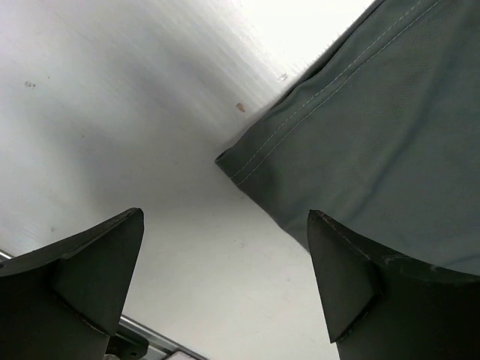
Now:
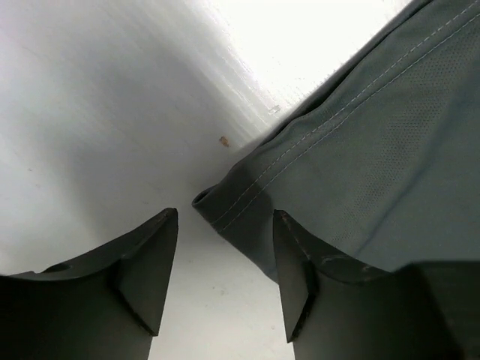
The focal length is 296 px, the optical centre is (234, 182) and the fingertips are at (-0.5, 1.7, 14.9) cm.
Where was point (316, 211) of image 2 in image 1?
[323, 167]
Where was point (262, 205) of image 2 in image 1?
[275, 162]
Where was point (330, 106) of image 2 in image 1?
[329, 71]
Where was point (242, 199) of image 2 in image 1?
[257, 156]
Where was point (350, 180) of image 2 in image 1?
[352, 139]
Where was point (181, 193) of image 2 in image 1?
[204, 153]
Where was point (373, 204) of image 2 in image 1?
[373, 160]
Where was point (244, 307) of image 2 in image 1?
[262, 259]
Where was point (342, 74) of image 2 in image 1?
[339, 43]
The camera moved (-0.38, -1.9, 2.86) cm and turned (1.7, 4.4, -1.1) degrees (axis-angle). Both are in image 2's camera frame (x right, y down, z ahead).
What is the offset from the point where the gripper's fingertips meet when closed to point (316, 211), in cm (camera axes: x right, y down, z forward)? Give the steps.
In image 1: (323, 167)
Lens distortion: small
Corrected for the turn = (323, 167) rotated by (-1.7, -4.4, 1.1) degrees = (299, 177)
Parallax in y = 177 - 211 = -34 px
Pixels from centre = 177 - 182 = -5 px
Depth = (focal length * move down - pixels from centre * move ahead) / parallax = (296 * (-1.9) - (-5) * 2.86) / (-34) = (-562.4 - (-14.3)) / (-34) = -548.1 / (-34) = 16.1 cm
Right of the camera = (x - centre x) * depth / focal length = (316 - 234) * 16.1 / 296 = 4.5 cm
Down from the camera = (y - centre y) * depth / focal length = (211 - 182) * 16.1 / 296 = 1.6 cm
Offset = (right, down, depth) - fingertips = (4.5, 1.6, 16.1) - (-0.5, 1.7, 14.9) = (5.0, -0.1, 1.2) cm
Is that point where the fingertips would close? no
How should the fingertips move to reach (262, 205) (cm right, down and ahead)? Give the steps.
In image 1: (275, 162)
Lens distortion: small
Corrected for the turn = (275, 162) rotated by (-1.7, -4.4, 1.1) degrees = (252, 171)
Parallax in y = 171 - 205 = -34 px
Pixels from centre = 171 - 182 = -11 px
Depth = (focal length * move down - pixels from centre * move ahead) / parallax = (296 * (-1.9) - (-11) * 2.86) / (-34) = (-562.4 - (-31.46)) / (-34) = -530.94 / (-34) = 15.6 cm
Right of the camera = (x - centre x) * depth / focal length = (262 - 234) * 15.6 / 296 = 1.5 cm
Down from the camera = (y - centre y) * depth / focal length = (205 - 182) * 15.6 / 296 = 1.2 cm
Offset = (right, down, depth) - fingertips = (1.5, 1.2, 15.6) - (-0.5, 1.7, 14.9) = (2.0, -0.5, 0.7) cm
Is that point where the fingertips would close? maybe
